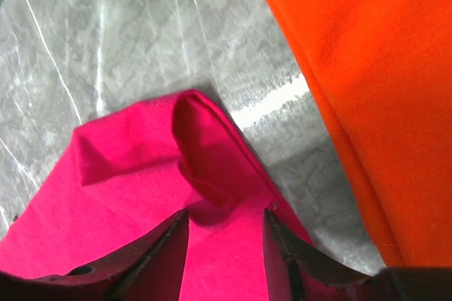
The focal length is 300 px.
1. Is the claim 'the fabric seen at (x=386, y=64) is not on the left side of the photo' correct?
yes
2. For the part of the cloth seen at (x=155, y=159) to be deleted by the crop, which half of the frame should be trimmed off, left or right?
left
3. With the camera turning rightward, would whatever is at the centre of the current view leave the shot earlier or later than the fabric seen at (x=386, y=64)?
earlier
